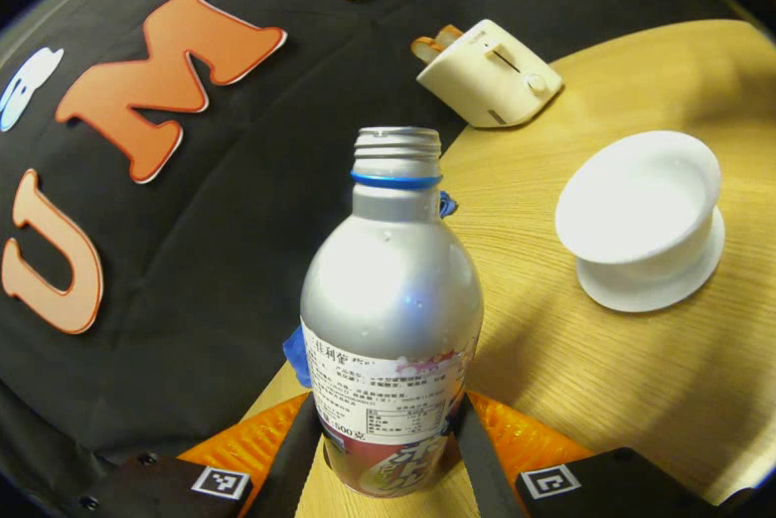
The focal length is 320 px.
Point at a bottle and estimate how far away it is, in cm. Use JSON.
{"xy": [392, 317], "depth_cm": 7.6}
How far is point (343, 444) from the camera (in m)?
0.103
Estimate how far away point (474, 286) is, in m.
0.088
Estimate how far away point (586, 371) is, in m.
0.121
